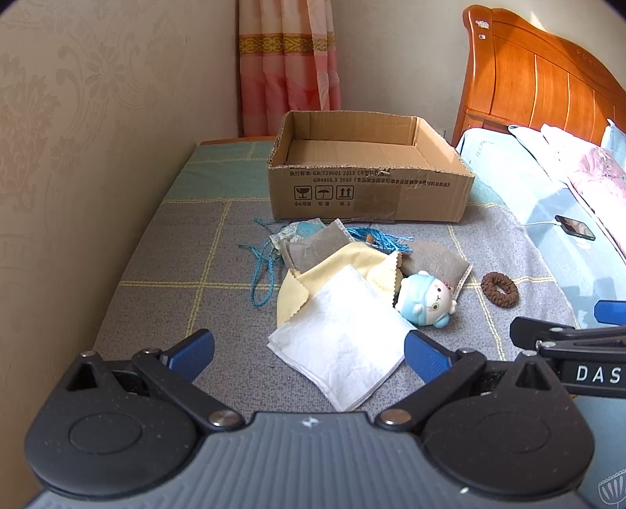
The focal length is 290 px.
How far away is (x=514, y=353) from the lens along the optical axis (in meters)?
0.225

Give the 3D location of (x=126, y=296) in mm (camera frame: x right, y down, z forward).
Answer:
(-203, 37, 276)

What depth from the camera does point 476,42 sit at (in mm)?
799

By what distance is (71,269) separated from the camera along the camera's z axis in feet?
0.750

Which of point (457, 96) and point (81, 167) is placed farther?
point (457, 96)

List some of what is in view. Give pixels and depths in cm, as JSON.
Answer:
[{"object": "yellow cloth", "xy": [342, 262], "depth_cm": 27.6}]

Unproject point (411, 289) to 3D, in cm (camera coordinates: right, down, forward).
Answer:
(8.7, 2.2, 23.9)

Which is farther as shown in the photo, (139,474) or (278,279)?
(278,279)

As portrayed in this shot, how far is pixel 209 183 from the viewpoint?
0.426m

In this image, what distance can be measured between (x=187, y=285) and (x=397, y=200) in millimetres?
257

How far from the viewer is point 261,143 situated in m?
0.526

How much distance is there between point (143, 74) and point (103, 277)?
289 mm

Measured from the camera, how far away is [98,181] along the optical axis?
264 mm

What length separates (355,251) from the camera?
10.94 inches

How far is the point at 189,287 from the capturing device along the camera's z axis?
0.944 ft

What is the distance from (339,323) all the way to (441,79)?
1348 mm

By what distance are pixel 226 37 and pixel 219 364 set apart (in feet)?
2.668

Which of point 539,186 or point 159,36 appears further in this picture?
point 539,186
